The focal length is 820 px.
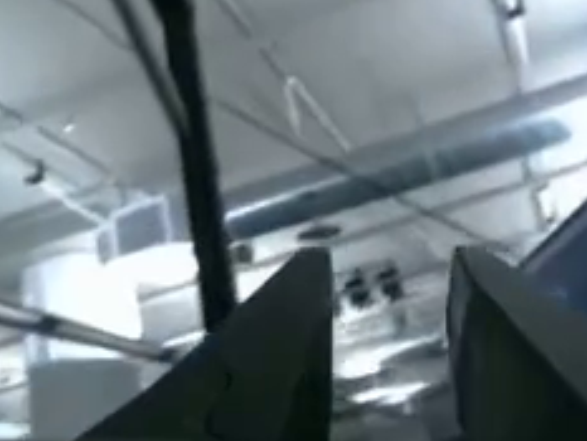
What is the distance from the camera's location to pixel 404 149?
406.9 cm

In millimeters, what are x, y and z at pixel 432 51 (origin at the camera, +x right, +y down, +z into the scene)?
(617, -752, 3568)

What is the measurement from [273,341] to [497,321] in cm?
2.8

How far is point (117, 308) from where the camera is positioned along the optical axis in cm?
439.9

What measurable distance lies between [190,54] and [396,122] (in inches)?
124.66

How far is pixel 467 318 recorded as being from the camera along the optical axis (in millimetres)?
103

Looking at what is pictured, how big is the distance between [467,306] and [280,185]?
4.098m

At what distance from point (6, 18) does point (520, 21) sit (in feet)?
6.811

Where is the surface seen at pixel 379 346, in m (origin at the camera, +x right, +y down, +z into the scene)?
(0.571, 0.820, 5.488)

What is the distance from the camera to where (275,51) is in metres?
3.403

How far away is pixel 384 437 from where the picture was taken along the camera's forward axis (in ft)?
17.269

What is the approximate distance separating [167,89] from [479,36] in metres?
2.805

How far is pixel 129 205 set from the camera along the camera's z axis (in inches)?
168.10

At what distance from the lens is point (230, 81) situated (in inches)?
139.60

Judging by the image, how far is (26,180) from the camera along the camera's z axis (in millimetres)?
3855

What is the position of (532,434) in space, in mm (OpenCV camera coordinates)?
(24, 22, 85)

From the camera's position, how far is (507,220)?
194.06 inches
